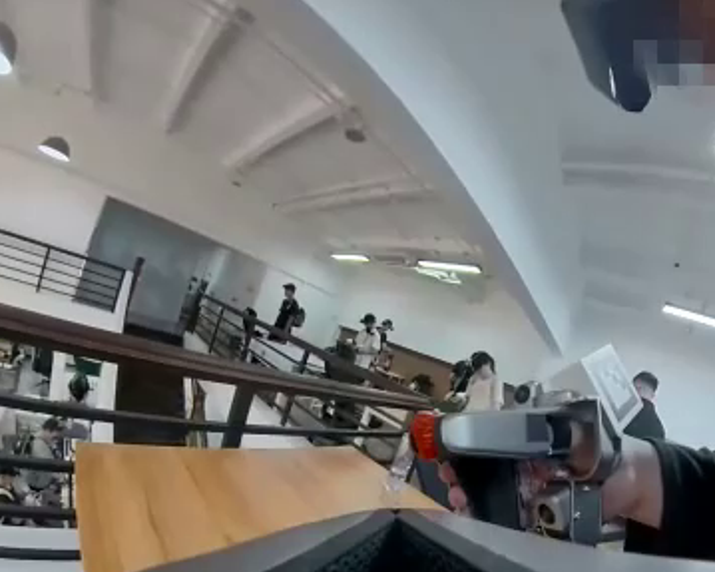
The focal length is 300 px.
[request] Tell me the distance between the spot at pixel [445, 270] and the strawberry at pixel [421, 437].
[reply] 467.6 cm or so.
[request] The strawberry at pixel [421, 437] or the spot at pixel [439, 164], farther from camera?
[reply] It would be the spot at pixel [439, 164].
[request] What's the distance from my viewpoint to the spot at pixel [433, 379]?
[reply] The camera is 494.2 cm from the spot at pixel [433, 379].
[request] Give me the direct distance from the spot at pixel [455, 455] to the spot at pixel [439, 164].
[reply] Just about 135.9 cm.
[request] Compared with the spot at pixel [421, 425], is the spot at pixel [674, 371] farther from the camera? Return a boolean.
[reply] true
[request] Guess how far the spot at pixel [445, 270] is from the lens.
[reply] Depth: 465.1 cm.
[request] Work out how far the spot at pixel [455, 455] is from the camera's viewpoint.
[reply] Depth: 16.0 cm.
